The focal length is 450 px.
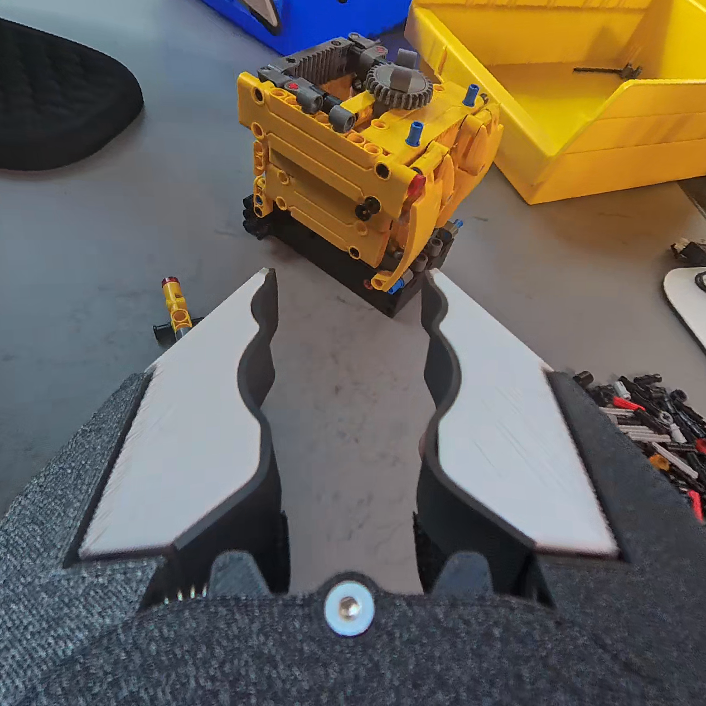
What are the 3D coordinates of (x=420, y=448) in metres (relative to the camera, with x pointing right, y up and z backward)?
(0.031, -0.042, -0.210)

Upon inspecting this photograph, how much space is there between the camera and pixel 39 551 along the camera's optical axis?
0.064 metres

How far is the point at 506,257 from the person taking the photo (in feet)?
0.956

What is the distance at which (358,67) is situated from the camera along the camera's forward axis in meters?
0.204

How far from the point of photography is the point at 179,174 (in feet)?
0.908

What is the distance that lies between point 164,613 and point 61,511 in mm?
27

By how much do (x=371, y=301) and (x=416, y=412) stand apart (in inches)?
2.64

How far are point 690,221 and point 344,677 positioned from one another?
0.434m

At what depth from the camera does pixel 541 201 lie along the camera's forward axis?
323mm

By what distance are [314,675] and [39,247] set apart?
0.840ft

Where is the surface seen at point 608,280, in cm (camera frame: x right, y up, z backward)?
(17.2, 5.1, -29.7)

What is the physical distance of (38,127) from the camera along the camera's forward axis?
0.822ft

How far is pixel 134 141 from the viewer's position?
0.935 ft

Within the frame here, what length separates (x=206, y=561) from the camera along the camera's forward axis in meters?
0.068

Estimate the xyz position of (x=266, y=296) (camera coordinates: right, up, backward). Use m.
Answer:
(-0.023, 0.016, -0.120)

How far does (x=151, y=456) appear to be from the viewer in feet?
0.250
